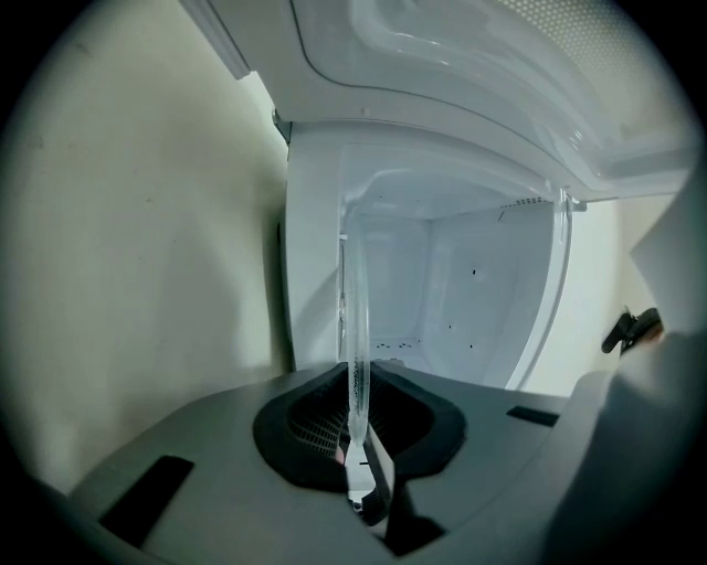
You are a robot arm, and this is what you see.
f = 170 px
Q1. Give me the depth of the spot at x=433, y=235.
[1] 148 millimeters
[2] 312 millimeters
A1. [2] 312 millimeters

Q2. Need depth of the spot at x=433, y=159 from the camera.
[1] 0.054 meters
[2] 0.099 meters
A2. [2] 0.099 meters

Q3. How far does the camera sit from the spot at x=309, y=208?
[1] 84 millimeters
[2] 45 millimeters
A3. [1] 84 millimeters

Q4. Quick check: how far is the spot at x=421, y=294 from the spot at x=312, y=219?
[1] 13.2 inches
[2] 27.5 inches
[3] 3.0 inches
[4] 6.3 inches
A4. [1] 13.2 inches

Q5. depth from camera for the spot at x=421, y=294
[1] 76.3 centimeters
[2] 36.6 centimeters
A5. [2] 36.6 centimeters

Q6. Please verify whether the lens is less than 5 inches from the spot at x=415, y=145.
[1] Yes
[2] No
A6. [1] Yes

